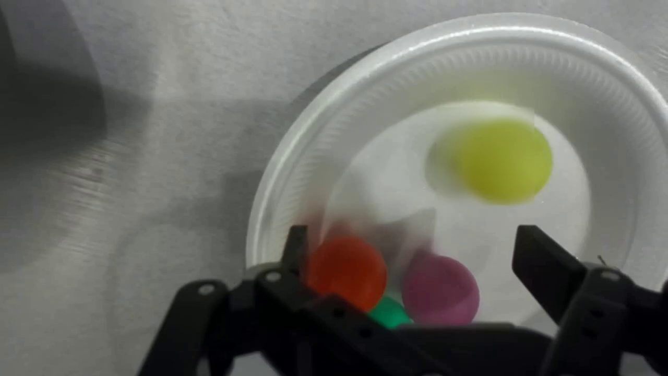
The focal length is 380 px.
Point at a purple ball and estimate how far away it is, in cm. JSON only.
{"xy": [441, 290], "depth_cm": 19.0}
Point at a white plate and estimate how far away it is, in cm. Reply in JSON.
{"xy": [611, 155], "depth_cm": 19.4}
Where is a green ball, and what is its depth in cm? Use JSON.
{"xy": [389, 313], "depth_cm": 19.1}
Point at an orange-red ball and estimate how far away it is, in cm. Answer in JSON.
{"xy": [347, 272], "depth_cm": 17.1}
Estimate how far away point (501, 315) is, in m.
0.241
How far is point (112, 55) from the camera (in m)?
0.164
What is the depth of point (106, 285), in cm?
20.4
